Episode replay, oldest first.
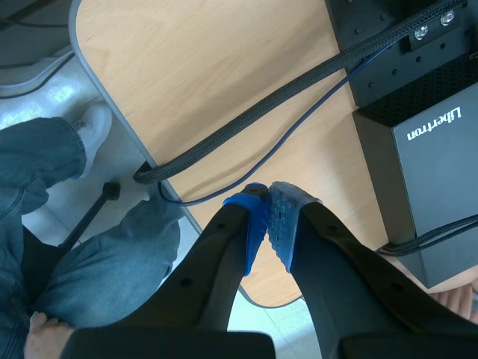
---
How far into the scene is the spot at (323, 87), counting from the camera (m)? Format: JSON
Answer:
{"answer_m": 0.327}
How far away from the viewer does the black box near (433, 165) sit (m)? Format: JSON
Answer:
{"answer_m": 0.307}
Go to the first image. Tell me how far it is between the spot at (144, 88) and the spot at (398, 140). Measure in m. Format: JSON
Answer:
{"answer_m": 0.257}
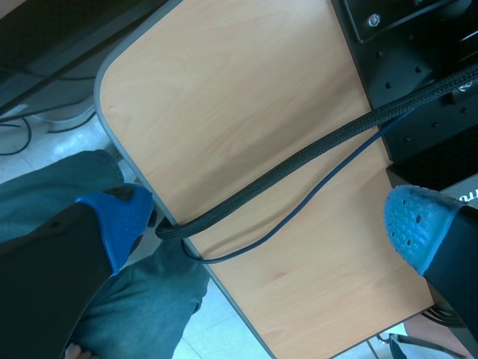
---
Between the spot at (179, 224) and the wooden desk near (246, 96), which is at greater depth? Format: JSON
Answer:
{"answer": "spot at (179, 224)"}
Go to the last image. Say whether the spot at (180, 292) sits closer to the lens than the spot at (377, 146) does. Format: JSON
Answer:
{"answer": false}
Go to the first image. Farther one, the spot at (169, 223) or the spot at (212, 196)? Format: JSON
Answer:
{"answer": "spot at (169, 223)"}
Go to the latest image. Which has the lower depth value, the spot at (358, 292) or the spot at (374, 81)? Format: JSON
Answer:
{"answer": "spot at (374, 81)"}
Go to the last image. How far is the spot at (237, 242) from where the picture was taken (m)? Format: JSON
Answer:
{"answer_m": 0.339}
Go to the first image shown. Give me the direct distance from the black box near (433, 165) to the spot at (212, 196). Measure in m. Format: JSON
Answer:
{"answer_m": 0.243}
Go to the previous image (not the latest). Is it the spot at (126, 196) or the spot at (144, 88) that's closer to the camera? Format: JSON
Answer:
{"answer": "spot at (144, 88)"}
